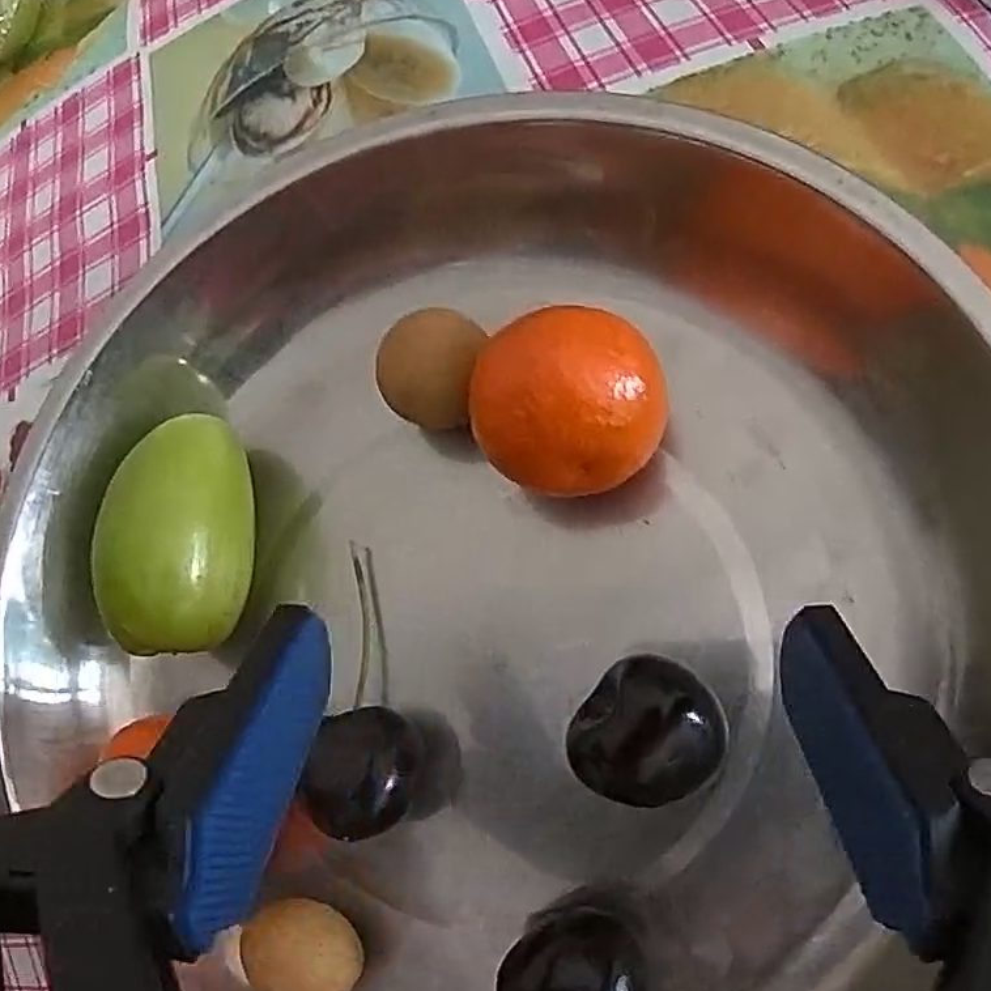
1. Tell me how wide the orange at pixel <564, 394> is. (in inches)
1.4
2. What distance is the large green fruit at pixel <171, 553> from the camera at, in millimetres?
147
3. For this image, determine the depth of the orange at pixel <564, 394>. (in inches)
5.5
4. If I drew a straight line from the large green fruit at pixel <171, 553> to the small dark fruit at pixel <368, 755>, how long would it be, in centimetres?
5.6
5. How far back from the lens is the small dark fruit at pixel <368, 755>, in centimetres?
13.7
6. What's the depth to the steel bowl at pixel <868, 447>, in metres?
0.151
